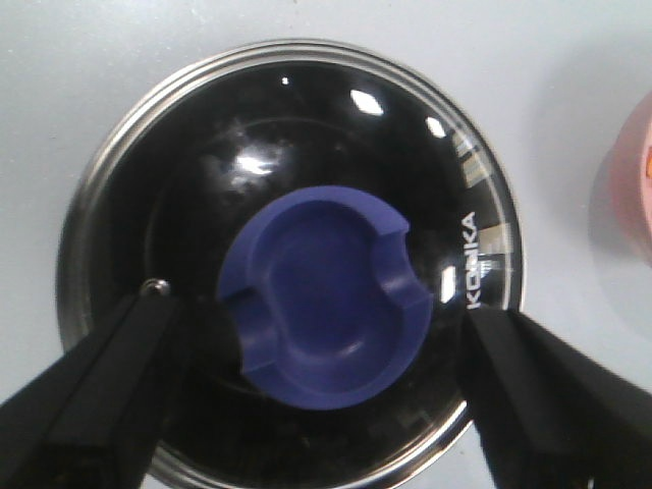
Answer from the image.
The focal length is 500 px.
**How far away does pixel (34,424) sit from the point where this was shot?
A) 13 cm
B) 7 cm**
B) 7 cm

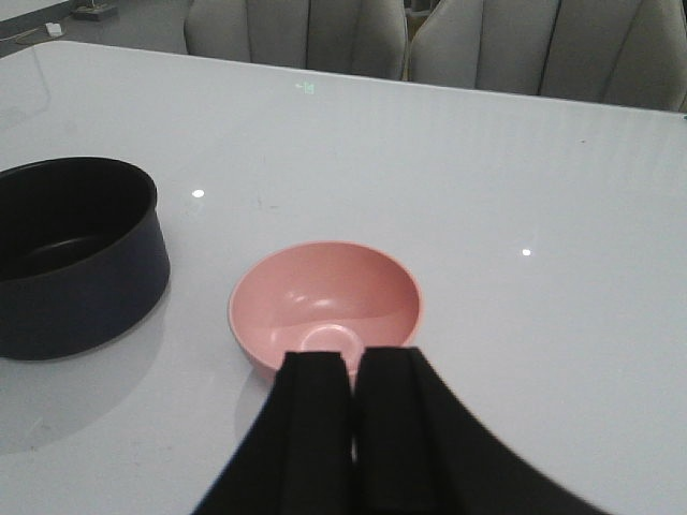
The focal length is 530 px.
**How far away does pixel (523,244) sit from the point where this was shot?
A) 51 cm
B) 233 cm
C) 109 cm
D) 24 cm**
A) 51 cm

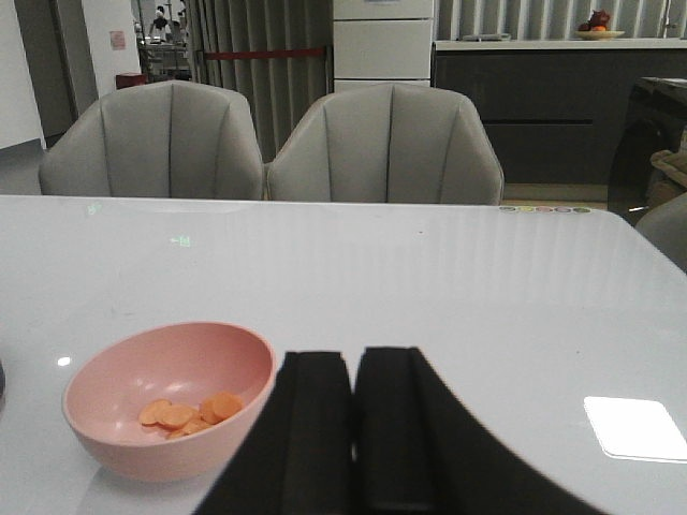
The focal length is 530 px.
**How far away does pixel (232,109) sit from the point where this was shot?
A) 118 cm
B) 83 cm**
A) 118 cm

